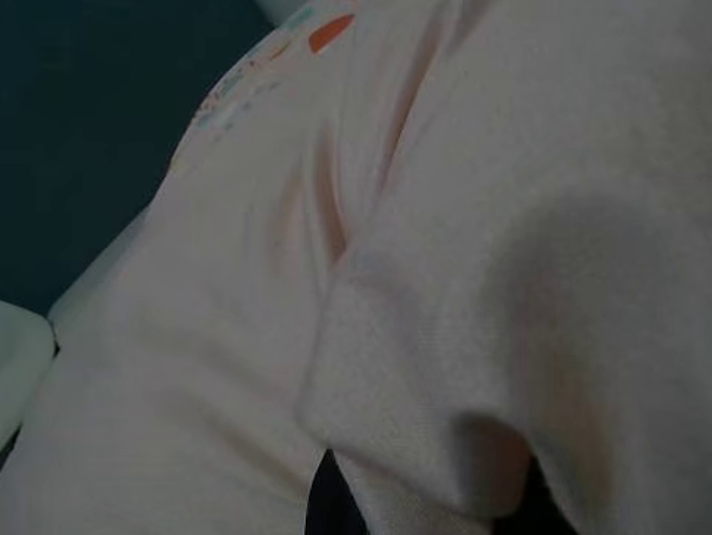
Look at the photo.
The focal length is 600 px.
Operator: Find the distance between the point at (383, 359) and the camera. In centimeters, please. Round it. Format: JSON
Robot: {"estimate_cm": 7}
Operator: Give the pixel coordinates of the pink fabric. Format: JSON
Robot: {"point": [491, 300]}
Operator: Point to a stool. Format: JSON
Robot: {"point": null}
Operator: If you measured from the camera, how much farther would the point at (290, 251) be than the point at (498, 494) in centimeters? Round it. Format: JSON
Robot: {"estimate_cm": 6}
